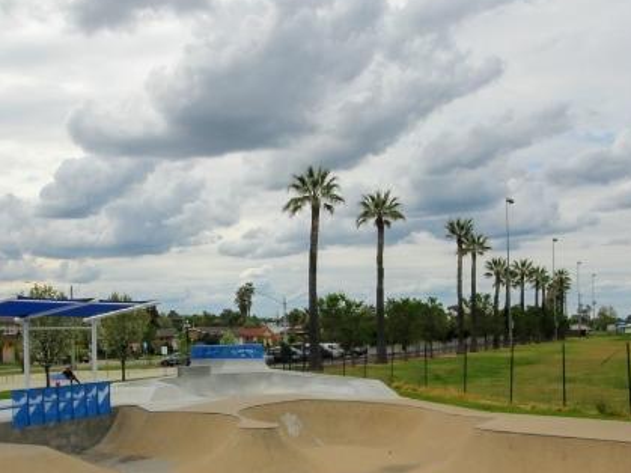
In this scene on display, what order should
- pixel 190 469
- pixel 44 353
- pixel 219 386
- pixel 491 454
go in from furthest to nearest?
1. pixel 44 353
2. pixel 219 386
3. pixel 190 469
4. pixel 491 454

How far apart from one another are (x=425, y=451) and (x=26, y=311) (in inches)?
557

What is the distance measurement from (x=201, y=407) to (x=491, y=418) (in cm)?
1014

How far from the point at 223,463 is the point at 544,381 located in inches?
1128

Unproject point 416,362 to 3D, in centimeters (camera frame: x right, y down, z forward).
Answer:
(804, 1043, 6551)

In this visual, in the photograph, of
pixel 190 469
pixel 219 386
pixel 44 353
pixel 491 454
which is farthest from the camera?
pixel 44 353

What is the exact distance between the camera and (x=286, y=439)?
2243 centimetres

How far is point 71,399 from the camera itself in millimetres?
25885

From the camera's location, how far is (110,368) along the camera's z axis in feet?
191

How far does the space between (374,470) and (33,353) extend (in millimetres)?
30239

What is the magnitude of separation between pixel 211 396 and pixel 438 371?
81.8 ft

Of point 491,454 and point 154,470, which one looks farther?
point 154,470

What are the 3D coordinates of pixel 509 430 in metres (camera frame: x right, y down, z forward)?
(4.39, 4.47, 18.40)

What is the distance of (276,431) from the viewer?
22.1 m

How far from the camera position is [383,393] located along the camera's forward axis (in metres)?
31.0

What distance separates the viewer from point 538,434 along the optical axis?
57.2 feet

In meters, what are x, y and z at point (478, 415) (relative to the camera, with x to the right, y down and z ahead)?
(4.64, 5.23, 23.29)

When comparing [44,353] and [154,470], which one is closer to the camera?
[154,470]

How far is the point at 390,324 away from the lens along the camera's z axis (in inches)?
2963

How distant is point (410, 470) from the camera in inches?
840

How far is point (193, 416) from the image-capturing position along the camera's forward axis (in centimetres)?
2553

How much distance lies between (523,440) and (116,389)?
21824mm
